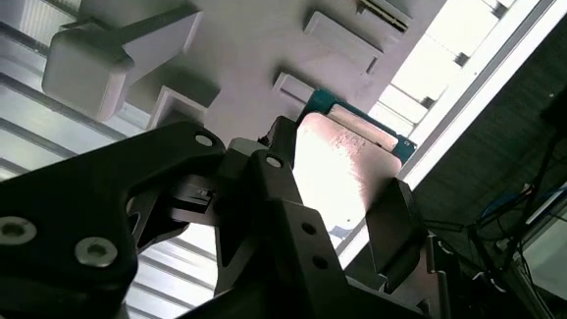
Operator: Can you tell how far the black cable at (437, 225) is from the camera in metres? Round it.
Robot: 1.36 m.
